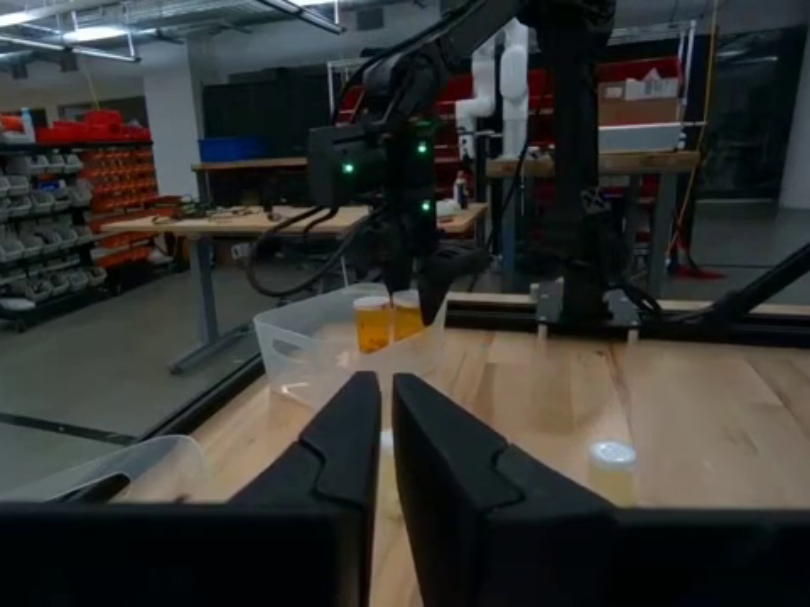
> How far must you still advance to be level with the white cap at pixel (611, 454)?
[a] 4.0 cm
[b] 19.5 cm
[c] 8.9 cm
b
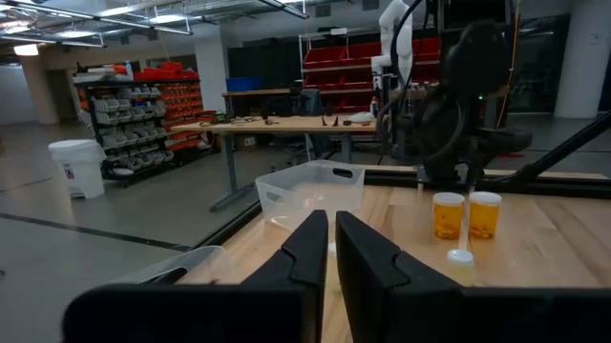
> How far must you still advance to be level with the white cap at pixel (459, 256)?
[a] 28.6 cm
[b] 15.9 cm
a
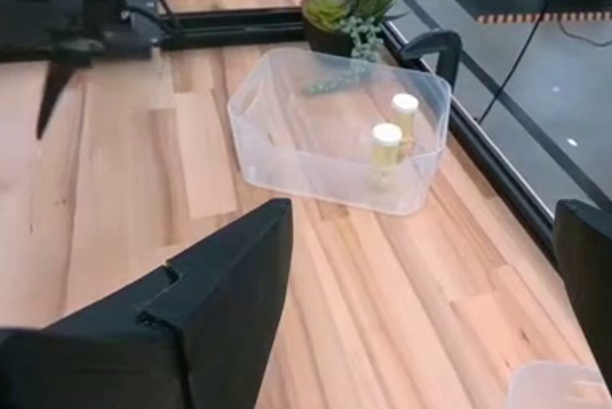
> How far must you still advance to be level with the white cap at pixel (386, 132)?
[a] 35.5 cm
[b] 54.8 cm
a
